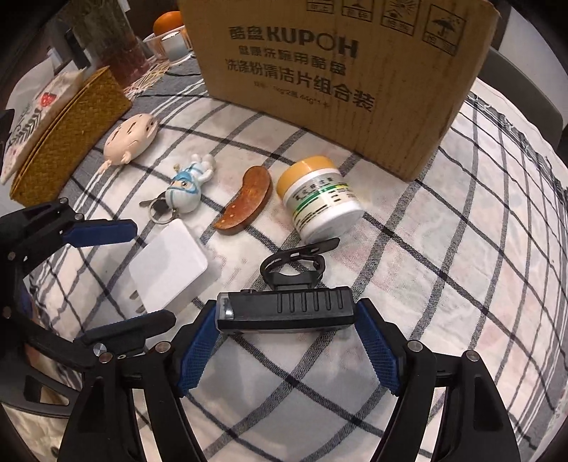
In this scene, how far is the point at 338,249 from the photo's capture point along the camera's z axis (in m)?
0.138

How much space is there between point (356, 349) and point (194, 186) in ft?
0.499

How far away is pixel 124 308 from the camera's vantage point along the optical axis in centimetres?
13.5

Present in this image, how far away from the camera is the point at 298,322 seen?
99 mm

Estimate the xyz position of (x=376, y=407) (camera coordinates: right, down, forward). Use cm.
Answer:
(5.7, 10.3, 10.2)

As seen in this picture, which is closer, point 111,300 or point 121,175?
point 111,300

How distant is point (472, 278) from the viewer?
0.121 meters

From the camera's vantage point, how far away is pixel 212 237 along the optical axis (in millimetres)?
148

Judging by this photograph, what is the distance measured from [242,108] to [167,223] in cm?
13.9

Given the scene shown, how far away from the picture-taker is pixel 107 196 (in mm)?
175

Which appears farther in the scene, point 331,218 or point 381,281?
point 381,281

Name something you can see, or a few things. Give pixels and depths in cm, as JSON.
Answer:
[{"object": "bike light", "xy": [286, 311], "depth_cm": 10.1}]

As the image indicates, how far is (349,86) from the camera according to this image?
0.104m

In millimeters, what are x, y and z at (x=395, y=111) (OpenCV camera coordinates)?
(63, -78, 99)

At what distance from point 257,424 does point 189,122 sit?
0.279m

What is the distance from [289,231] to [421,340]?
0.379 ft

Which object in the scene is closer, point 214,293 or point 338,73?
point 338,73

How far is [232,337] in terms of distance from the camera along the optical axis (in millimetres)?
125
